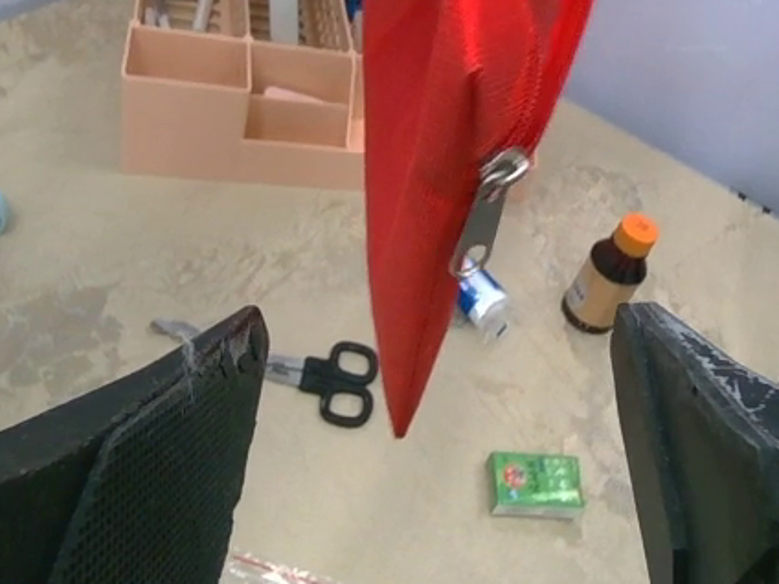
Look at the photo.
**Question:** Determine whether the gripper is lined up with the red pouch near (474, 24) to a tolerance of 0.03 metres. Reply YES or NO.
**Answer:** NO

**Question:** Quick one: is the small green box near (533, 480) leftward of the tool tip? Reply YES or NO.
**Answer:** NO

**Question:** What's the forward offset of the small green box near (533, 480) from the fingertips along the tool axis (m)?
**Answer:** 0.111 metres

